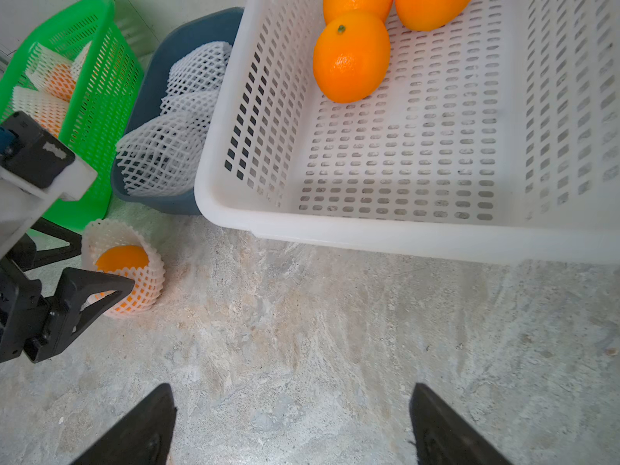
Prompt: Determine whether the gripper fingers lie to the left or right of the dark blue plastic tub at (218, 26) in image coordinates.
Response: Right.

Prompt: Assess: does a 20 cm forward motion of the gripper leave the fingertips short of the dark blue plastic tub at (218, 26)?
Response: Yes.

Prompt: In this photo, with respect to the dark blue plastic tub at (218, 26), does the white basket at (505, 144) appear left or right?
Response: Right.

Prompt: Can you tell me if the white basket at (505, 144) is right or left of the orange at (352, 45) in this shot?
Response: Right.

